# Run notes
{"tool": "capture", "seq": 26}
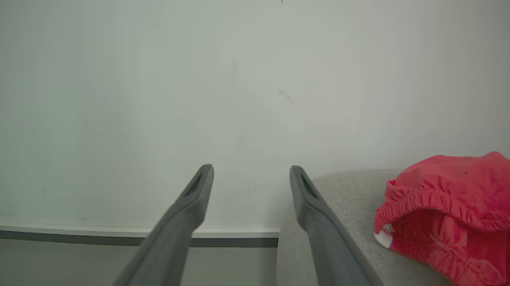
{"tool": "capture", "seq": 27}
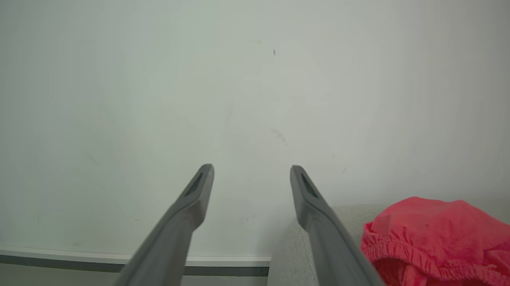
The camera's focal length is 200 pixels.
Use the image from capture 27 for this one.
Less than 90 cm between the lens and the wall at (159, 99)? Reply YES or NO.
YES
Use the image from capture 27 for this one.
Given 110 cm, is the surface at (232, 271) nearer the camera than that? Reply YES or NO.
YES
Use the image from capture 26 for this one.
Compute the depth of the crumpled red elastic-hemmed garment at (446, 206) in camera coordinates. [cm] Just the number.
13.7
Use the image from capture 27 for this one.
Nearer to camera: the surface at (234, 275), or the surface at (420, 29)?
surface at (420, 29)
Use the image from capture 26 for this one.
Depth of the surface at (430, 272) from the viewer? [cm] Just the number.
14.9
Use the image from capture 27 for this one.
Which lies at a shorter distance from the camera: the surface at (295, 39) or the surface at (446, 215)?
surface at (446, 215)
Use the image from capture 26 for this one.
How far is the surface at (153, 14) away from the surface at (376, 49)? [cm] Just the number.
38.3
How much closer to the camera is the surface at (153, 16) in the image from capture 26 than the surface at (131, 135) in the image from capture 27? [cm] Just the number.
8.5
